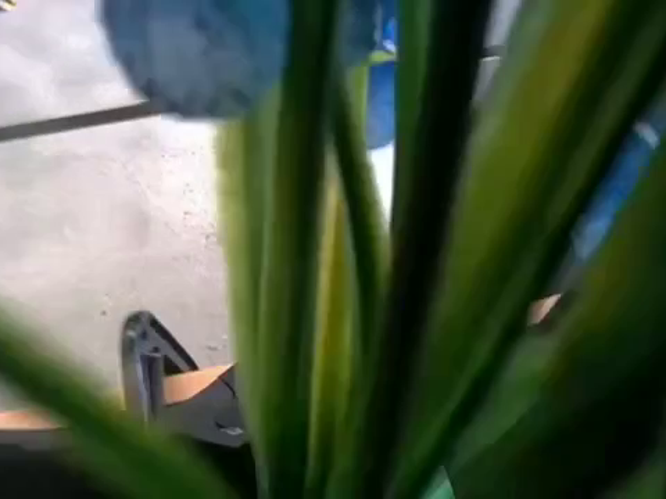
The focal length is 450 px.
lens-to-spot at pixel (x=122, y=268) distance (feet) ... 4
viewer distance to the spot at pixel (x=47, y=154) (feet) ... 4
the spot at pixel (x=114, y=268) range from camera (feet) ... 4
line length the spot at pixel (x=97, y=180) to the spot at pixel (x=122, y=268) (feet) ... 1
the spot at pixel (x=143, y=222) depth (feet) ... 4
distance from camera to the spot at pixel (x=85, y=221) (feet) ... 4
